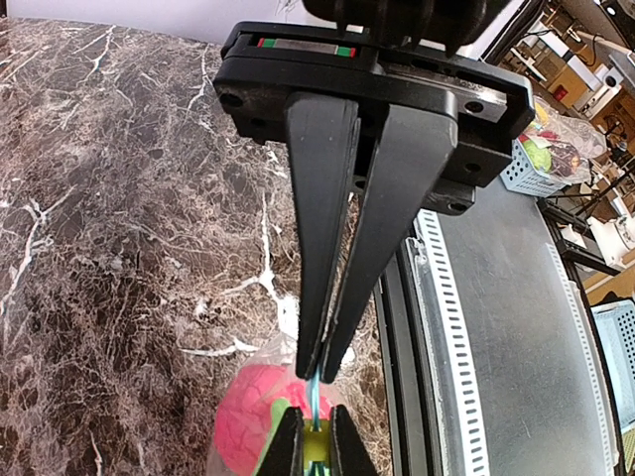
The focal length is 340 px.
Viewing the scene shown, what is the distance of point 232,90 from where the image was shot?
0.09 meters

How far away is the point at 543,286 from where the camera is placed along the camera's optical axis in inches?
19.31

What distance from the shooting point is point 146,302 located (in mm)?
247

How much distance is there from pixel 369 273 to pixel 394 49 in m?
0.07

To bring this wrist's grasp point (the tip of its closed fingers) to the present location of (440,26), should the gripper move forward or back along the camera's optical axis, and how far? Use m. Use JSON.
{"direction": "back", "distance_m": 0.036}

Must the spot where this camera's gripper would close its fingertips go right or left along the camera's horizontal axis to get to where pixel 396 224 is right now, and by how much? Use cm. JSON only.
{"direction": "right", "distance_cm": 1.9}

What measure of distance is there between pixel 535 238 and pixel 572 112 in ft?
16.14

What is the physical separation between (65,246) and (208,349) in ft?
0.50

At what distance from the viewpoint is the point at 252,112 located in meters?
0.10

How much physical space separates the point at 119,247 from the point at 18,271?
95 mm

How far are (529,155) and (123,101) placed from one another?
0.69 m

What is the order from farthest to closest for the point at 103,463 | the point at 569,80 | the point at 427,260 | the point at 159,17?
the point at 569,80 > the point at 159,17 > the point at 427,260 > the point at 103,463

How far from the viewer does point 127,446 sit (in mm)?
183

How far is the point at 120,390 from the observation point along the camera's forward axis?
203 mm

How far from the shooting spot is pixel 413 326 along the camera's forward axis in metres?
0.34

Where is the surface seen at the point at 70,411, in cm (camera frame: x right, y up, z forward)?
(-16.8, -12.1, 17.8)

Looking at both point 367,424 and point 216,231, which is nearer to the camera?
point 367,424

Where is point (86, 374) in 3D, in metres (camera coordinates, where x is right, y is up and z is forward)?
(-0.161, -0.098, 0.198)

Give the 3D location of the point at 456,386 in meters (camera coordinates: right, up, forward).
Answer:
(0.156, -0.155, 0.315)

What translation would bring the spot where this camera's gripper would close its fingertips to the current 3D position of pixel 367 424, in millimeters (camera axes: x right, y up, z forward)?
(48, -106, 169)

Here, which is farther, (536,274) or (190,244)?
(536,274)

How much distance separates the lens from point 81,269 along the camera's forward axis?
0.773 feet

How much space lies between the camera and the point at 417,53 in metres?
0.09

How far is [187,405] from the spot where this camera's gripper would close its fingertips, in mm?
169

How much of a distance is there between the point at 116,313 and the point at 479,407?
368 mm

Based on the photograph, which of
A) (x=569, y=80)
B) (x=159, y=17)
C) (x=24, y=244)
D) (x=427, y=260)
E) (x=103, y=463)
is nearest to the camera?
(x=103, y=463)

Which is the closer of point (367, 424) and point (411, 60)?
point (411, 60)
